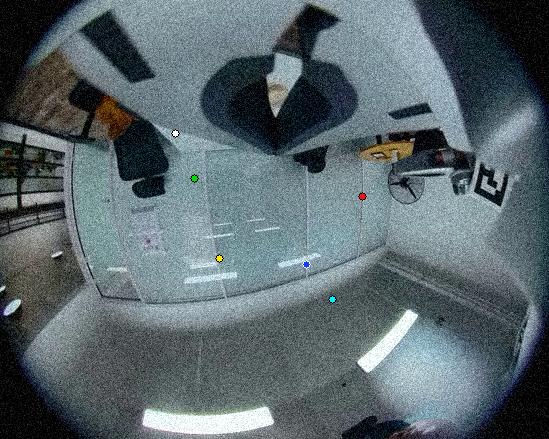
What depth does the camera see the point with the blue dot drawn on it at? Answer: 167 cm
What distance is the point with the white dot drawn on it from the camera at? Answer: 64 cm
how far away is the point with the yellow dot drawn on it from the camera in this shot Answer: 131 cm
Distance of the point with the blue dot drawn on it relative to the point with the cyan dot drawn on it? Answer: 116 cm
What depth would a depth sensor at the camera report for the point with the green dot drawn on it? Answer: 110 cm
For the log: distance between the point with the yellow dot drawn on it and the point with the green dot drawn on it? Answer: 86 cm
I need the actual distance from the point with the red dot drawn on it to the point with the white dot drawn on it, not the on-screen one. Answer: 238 cm
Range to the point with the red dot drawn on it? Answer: 180 cm
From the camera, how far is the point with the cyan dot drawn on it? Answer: 205 cm
